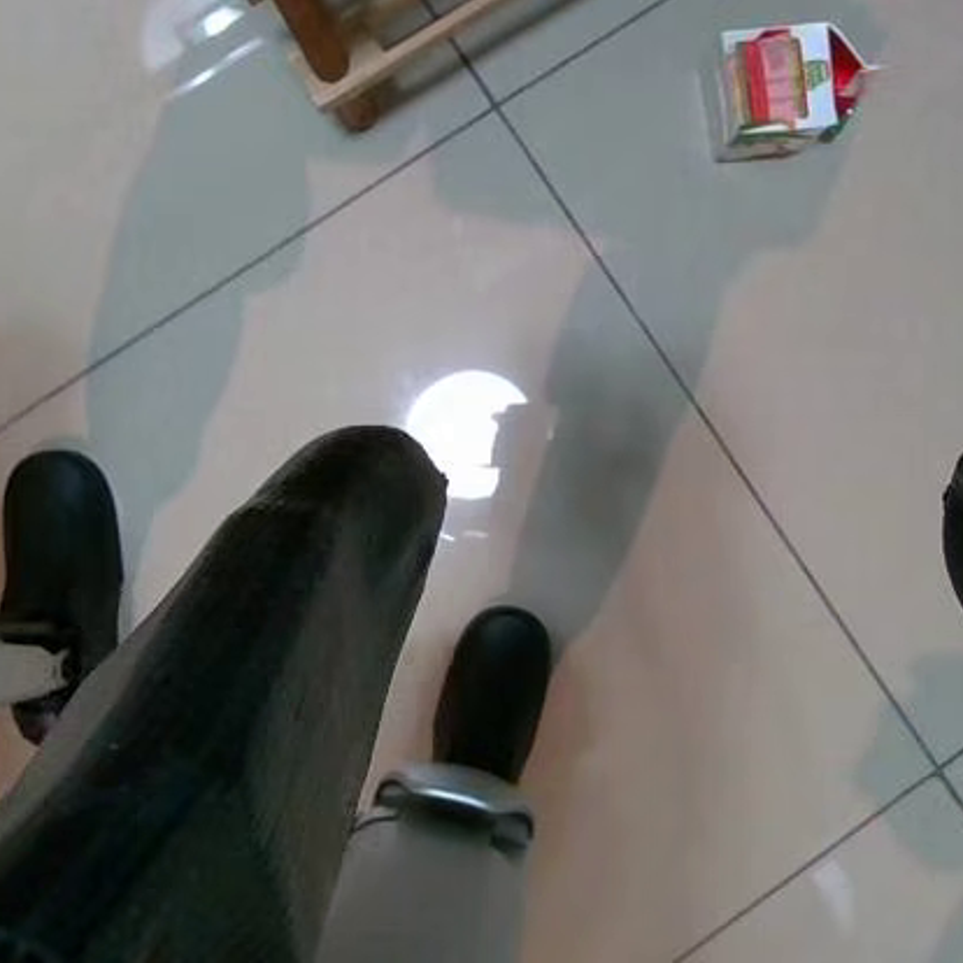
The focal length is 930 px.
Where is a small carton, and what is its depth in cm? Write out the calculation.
Position in the image: (792, 80)
Edge pixels: (719, 91), (861, 91)
Size in the image = 861 − 719 = 142 px
Actual size ≈ 10.0 cm
Depth = focal length × actual size / size in the image = 930 × 10.0 / 142 = 65.5 cm
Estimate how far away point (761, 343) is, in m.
0.681
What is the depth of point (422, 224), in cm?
66.4
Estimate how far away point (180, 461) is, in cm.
64.5
